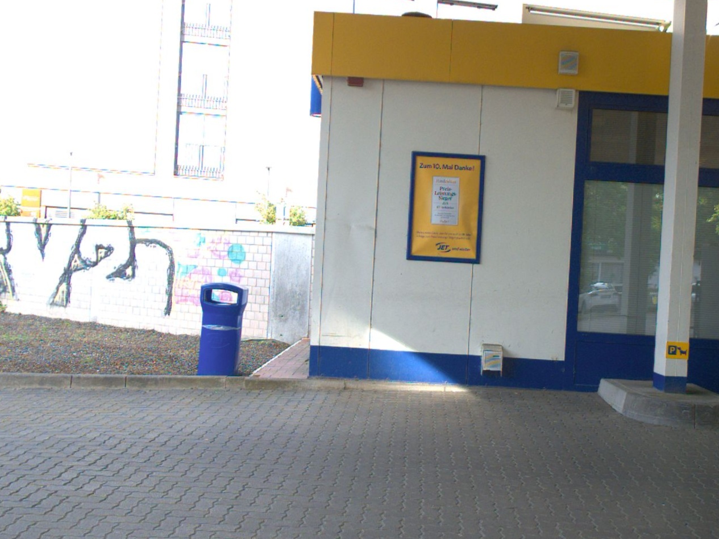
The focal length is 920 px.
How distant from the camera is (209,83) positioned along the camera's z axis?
4017 centimetres

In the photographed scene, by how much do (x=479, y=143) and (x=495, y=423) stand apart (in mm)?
2857

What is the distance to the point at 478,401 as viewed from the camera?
8.70 meters

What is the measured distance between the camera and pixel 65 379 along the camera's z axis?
31.0 ft

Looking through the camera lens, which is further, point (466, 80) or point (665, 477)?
point (466, 80)

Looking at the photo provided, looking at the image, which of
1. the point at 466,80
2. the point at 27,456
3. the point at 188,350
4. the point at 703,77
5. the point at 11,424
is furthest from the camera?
the point at 188,350

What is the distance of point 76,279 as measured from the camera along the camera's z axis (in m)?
17.3

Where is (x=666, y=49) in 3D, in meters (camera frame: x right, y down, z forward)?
(3.06, -2.10, 9.02)

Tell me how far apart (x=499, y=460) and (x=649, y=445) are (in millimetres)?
1316

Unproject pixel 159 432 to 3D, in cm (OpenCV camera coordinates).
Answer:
(-157, 123, 734)

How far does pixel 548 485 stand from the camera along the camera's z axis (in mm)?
5942

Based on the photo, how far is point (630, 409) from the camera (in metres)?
8.10

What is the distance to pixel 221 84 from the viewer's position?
40.8 m

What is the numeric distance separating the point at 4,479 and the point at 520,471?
3410 millimetres

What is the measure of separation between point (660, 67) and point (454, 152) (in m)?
2.20

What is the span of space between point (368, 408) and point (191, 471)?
243 cm

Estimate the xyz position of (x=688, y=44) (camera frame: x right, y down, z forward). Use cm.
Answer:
(297, -195, 819)

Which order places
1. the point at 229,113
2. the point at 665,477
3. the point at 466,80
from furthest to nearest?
the point at 229,113 > the point at 466,80 > the point at 665,477

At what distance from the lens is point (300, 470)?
618 cm

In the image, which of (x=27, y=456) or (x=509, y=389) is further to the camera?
(x=509, y=389)

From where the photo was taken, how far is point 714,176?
29.8 feet

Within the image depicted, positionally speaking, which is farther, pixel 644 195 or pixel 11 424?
pixel 644 195

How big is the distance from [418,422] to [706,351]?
3356 millimetres
